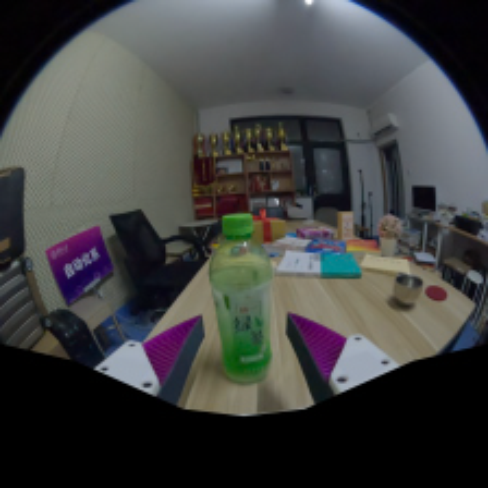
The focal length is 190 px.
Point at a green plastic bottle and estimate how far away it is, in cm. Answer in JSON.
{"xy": [240, 271], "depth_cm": 16.3}
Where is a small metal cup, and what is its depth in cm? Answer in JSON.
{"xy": [401, 293], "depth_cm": 28.1}
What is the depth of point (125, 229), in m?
1.22
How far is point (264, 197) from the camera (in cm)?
332.6
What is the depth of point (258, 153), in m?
3.07
